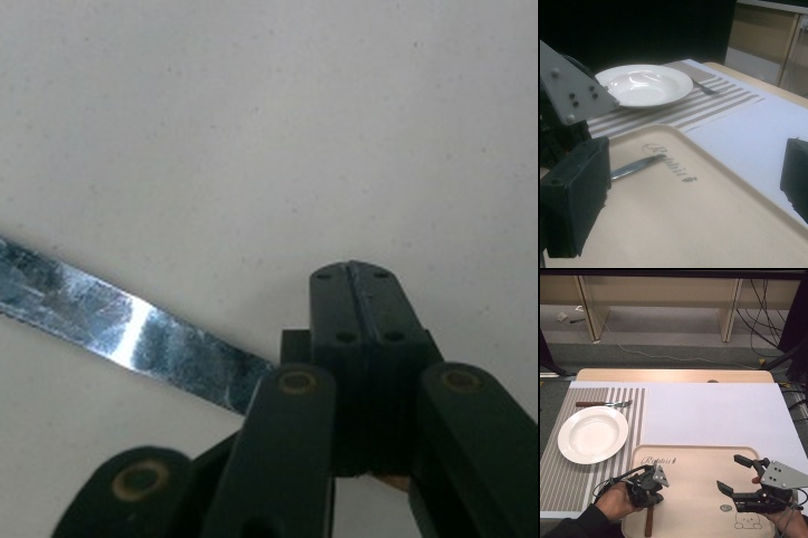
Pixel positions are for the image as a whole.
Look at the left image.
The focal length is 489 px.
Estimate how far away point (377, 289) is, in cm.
9.0
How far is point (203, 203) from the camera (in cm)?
11.7
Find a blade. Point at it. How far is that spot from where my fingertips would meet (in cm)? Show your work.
Where the fingertips would meet: pixel (351, 301), depth ≈ 11.4 cm
Blade: pixel (46, 301), depth ≈ 11.2 cm
Ahead = object depth − fingertip depth = 11.2 − 11.4 = -0.2 cm
Right of the fingertips ≈ -7.1 cm
Down from the fingertips ≈ 0.0 cm
Total distance = √(ahead² + right² + down²) = √((-0.2)² + (-7.1)² + 0.0²) = 7.1 cm
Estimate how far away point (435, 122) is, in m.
0.12
